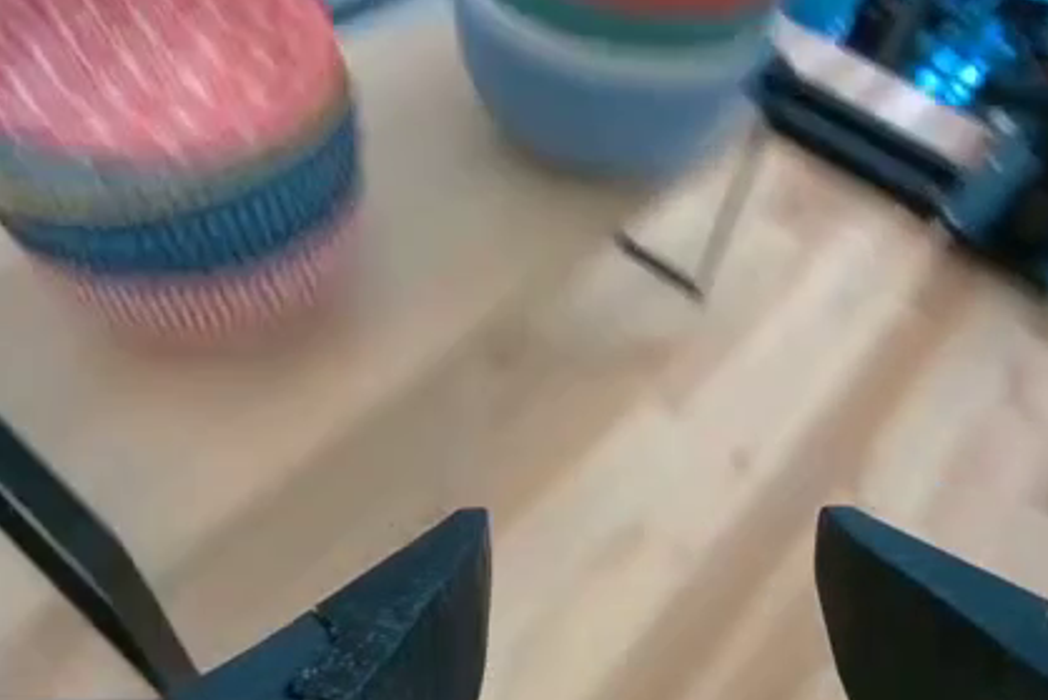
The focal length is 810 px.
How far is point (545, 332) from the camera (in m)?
0.552
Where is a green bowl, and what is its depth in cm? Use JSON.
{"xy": [582, 18], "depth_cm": 31.6}
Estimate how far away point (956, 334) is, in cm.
62.2
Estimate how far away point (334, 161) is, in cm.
26.5
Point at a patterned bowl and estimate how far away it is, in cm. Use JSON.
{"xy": [615, 111], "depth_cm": 34.9}
